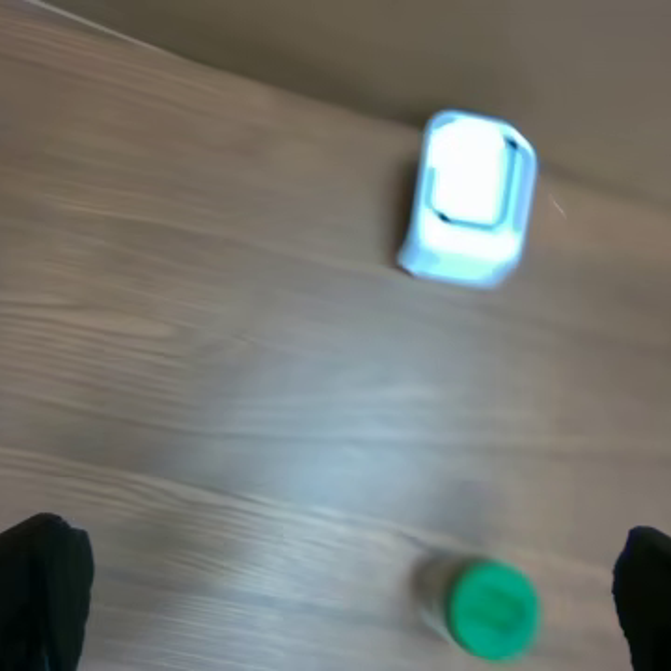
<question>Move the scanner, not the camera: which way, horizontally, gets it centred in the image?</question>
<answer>Left</answer>
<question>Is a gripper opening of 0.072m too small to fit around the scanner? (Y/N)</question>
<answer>Y</answer>
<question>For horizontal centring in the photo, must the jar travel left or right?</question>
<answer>Left</answer>
